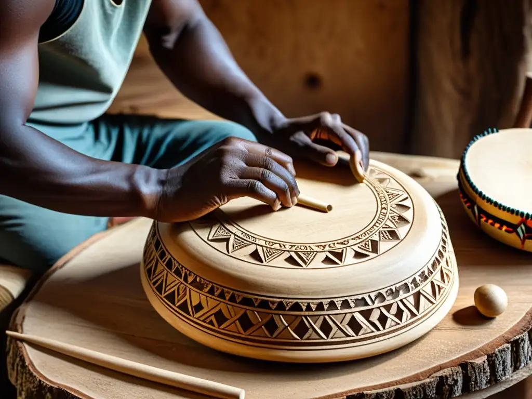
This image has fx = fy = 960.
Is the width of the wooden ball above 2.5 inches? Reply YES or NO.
NO.

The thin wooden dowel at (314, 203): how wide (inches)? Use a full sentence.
The thin wooden dowel at (314, 203) has a width of 0.4 inches.

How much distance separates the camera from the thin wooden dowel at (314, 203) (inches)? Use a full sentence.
Judging by eye, the thin wooden dowel at (314, 203) is 41.8 inches from the camera.

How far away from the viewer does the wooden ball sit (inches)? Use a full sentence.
The z-distance from the camera to the wooden ball is 41.4 inches.

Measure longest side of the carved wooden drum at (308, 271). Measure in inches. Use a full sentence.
The object referred to as the carved wooden drum at (308, 271) is roughly 12.7 inches long.

